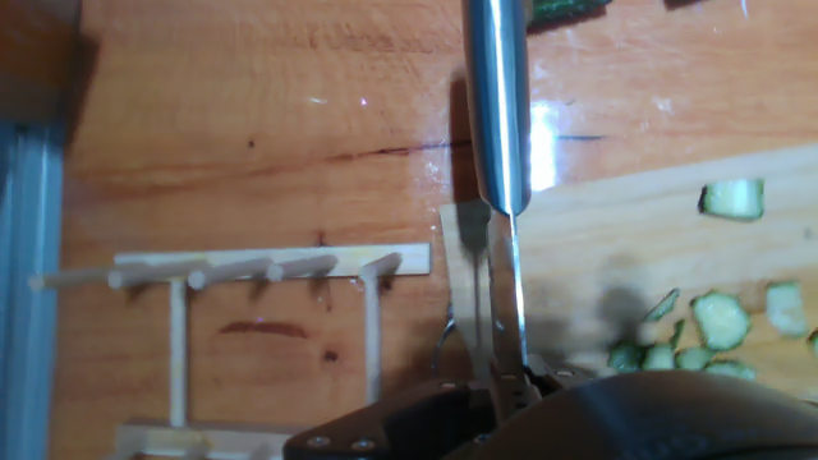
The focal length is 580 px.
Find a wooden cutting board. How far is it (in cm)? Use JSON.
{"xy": [620, 243], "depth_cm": 35.2}
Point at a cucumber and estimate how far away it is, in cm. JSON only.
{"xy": [722, 318], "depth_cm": 33.9}
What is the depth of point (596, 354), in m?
0.353
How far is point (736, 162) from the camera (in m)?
0.345
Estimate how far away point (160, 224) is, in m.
0.406
